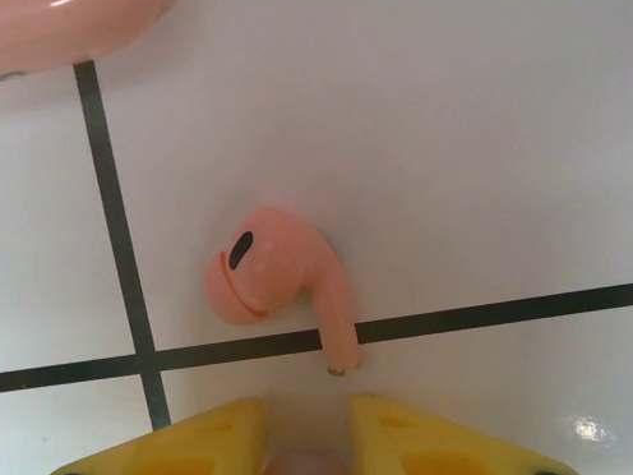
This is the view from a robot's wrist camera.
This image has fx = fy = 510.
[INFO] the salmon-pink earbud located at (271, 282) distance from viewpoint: 7.9 centimetres
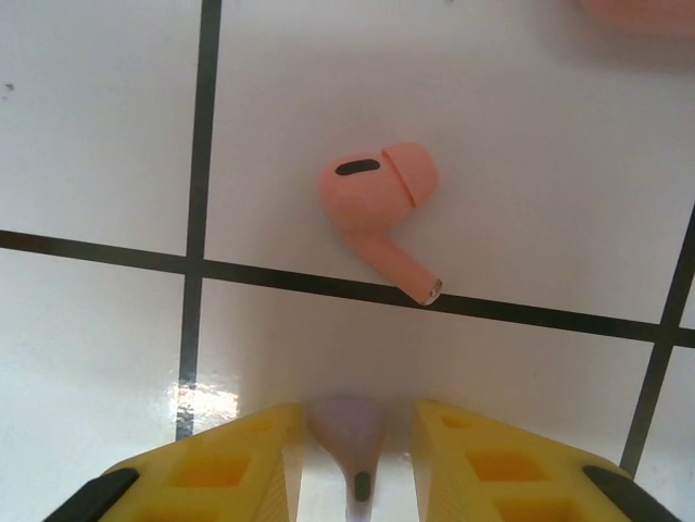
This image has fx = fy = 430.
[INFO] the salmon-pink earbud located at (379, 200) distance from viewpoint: 7.4 centimetres
